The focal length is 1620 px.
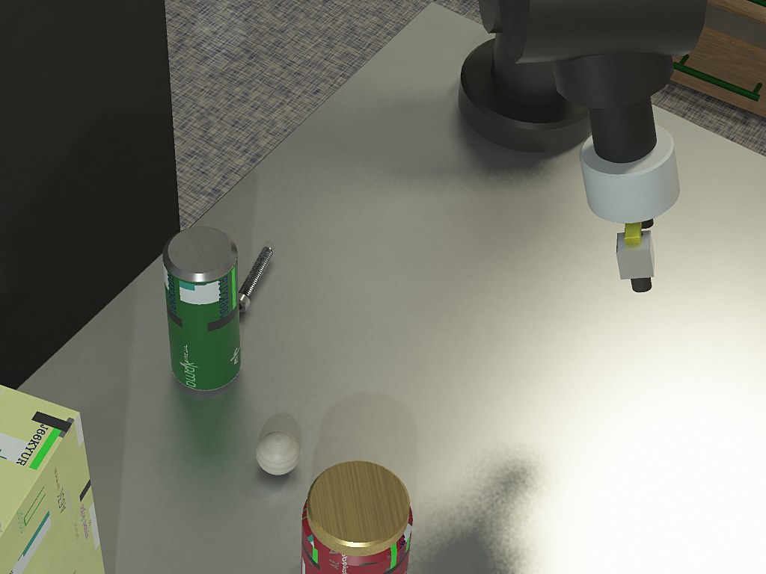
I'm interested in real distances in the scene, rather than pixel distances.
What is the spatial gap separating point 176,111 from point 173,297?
1330 millimetres

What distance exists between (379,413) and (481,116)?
320 millimetres

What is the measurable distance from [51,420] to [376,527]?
237 millimetres

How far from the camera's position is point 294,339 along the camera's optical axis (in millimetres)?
1275

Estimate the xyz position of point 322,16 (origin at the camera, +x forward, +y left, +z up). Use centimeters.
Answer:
(261.5, 9.8, 43.6)

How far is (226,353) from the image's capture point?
1209mm

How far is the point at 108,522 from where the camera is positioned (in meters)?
1.16

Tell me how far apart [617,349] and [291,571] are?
326mm

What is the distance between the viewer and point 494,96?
142.0 centimetres

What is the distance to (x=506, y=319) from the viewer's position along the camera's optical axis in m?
1.30

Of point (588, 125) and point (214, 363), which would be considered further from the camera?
point (588, 125)

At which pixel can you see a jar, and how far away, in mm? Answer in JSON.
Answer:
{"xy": [356, 522], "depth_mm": 1053}

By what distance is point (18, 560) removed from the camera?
90.9 cm

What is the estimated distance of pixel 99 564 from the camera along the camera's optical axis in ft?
3.44

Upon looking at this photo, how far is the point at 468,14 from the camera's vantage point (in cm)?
263.6

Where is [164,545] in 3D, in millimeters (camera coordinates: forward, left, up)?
(1147, 154, -183)

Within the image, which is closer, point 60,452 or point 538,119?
point 60,452

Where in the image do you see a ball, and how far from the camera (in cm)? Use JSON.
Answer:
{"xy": [277, 452], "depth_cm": 116.8}

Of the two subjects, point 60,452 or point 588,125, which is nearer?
point 60,452
